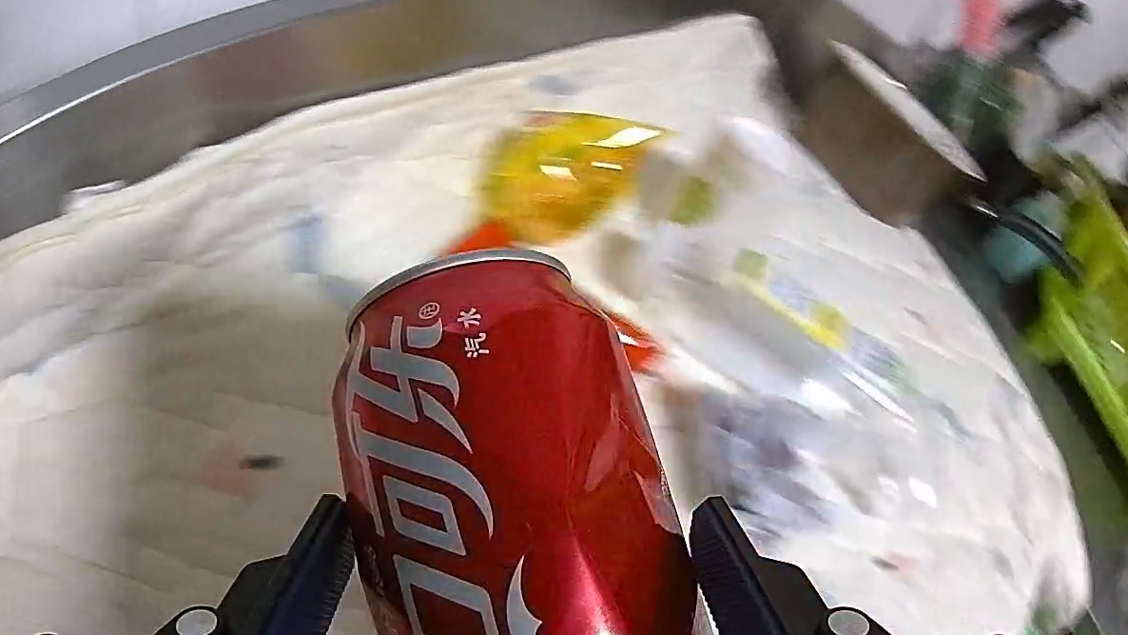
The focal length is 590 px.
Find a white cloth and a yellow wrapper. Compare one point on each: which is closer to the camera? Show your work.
White cloth: pixel (89, 406), depth: about 19.3 cm
Yellow wrapper: pixel (566, 168), depth: about 28.9 cm
Depths: 19.3 < 28.9
Answer: white cloth
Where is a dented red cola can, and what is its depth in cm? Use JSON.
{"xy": [518, 501], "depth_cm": 8.9}
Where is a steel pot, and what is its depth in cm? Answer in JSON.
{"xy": [870, 110], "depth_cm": 39.7}
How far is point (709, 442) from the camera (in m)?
0.245
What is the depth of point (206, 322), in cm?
23.4
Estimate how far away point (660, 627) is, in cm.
8.7
